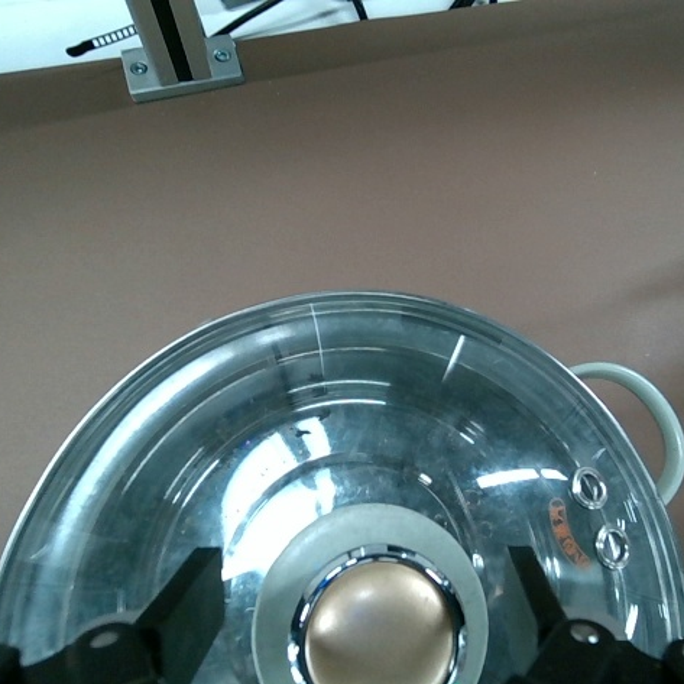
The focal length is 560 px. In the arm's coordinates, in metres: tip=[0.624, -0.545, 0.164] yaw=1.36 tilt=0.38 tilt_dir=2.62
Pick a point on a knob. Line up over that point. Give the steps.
Knob: at (382, 637)
Where the gripper would land: (364, 565)
Error right in the image ≈ 0.004 m
Error up in the image ≈ -0.015 m
Image right, in the arm's axes = (cos(yaw), sin(yaw)) = (cos(1.36), sin(1.36)) = (0.209, 0.978)
Image up, in the arm's axes = (-sin(yaw), cos(yaw)) = (-0.978, 0.209)
Move = error right * image right + error up * image up = 0.004 * (0.209, 0.978) + (-0.015) * (-0.978, 0.209) = (0.016, 0.001) m
New position = tip + move = (0.624, -0.545) + (0.016, 0.001) = (0.640, -0.544) m
Distance to move = sqrt(0.016^2 + 0.001^2) = 0.016 m
Lined up before moving (within 0.02 m)? 0.016 < 0.02, so yes
